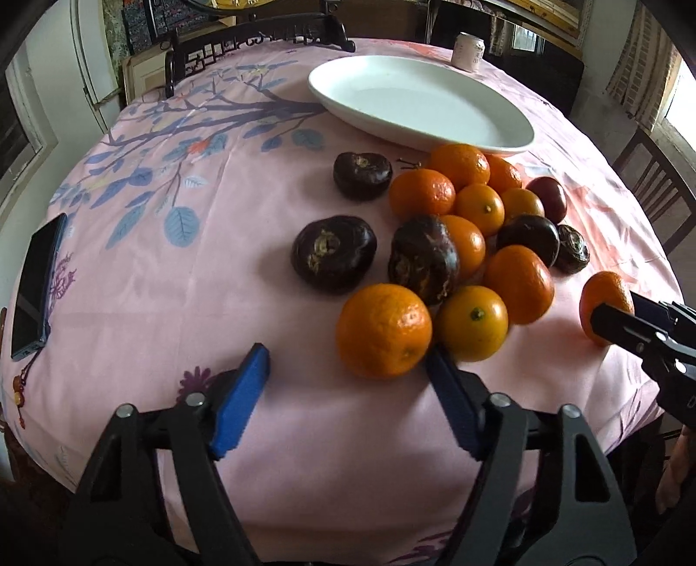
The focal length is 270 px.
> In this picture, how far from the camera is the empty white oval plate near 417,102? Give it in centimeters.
It's roughly 25.5 centimeters from the lens.
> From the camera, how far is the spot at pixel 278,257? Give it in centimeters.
Close to 14.9 centimeters.
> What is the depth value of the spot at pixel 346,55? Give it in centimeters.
Around 37.6 centimeters.
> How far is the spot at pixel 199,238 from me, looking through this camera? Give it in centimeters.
That's 15.3 centimeters.
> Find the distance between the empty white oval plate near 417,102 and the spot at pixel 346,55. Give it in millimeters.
It comes to 257 millimeters.
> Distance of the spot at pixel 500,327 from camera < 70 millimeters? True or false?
False
